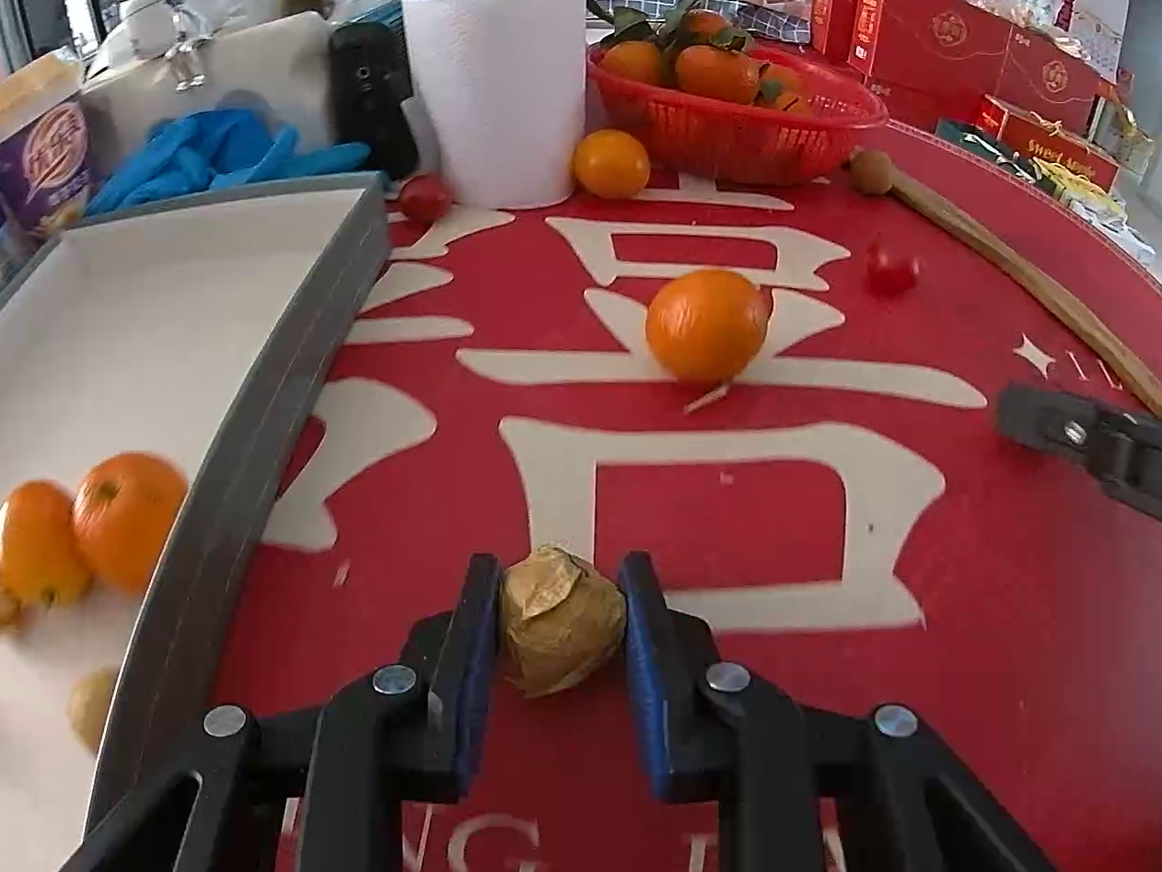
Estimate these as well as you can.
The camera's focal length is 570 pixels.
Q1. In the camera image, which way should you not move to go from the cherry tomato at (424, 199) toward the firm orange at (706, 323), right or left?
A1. left

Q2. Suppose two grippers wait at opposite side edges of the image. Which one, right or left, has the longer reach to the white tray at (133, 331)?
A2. right

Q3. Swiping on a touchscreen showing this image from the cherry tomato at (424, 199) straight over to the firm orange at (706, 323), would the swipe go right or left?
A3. right

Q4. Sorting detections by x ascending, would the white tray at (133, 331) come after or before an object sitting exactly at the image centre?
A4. before

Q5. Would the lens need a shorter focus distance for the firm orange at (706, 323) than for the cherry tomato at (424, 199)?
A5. yes

